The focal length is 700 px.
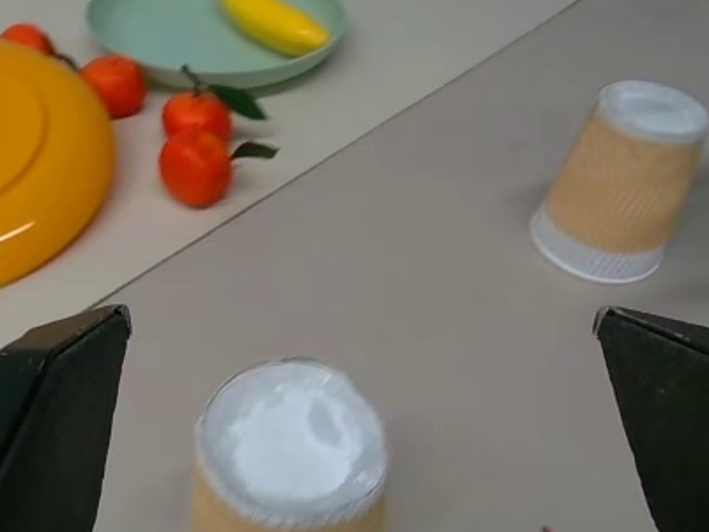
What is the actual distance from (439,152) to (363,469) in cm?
29.5

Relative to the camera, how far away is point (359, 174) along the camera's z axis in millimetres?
424

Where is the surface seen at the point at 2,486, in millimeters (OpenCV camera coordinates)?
(-32, 20, 60)

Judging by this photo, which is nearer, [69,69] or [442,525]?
[442,525]

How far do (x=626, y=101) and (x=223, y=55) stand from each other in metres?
0.28

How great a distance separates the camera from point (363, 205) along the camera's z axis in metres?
0.40

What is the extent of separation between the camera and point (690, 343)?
3.36 inches

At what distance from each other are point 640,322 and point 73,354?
0.239ft

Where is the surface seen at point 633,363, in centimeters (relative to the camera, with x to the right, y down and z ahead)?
(3.7, 1.3, 9.6)

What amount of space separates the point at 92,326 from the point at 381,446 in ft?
0.39

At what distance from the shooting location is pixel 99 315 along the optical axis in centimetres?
9.3

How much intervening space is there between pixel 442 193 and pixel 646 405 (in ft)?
1.09

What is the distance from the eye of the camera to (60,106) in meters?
0.37

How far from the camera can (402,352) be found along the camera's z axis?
1.068 feet

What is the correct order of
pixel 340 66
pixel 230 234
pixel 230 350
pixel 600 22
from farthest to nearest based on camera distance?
pixel 600 22
pixel 340 66
pixel 230 234
pixel 230 350

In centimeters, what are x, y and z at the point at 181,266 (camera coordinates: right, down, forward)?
(-8.9, 0.0, 35.1)

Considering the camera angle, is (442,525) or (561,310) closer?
(442,525)

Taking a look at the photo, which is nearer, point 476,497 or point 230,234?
point 476,497

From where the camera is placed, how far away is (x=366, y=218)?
15.50 inches

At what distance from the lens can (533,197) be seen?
0.42 m

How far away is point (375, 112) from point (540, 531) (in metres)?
0.30

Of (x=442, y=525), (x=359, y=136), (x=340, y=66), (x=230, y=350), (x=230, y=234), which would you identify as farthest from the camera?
(x=340, y=66)

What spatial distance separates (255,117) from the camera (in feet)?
1.39
